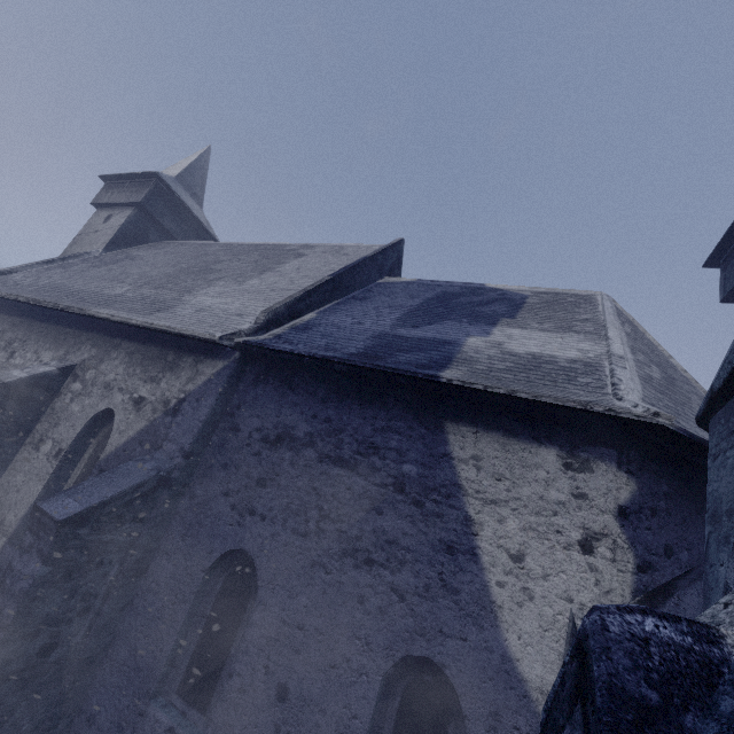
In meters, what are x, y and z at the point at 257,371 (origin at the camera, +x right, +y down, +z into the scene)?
(-2.03, 0.07, 6.81)

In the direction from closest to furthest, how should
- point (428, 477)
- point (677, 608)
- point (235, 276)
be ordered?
point (677, 608) < point (428, 477) < point (235, 276)

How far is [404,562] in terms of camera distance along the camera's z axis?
4.59 m

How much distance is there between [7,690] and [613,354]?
9219 millimetres

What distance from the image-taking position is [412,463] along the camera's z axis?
5.09 metres

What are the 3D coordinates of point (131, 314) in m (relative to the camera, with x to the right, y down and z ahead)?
(-5.12, -1.13, 7.97)

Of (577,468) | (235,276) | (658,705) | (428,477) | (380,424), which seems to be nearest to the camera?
(658,705)

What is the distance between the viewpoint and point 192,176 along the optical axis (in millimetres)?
19609

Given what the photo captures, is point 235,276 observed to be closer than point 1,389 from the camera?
No

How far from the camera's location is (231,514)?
571cm

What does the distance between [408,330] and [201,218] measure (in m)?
16.9

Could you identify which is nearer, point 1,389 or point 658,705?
point 658,705

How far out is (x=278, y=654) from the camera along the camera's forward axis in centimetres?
463

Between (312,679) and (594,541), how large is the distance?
365cm

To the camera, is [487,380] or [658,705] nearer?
[658,705]

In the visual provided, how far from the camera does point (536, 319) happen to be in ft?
24.3

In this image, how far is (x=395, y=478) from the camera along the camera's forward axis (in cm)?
508

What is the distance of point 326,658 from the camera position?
4430mm

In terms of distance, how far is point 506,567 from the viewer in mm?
4211

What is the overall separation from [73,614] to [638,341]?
1016 centimetres

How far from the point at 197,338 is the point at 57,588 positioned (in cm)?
404

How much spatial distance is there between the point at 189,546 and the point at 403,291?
24.2 ft

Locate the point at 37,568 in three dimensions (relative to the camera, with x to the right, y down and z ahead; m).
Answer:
(-4.10, 2.50, 4.56)
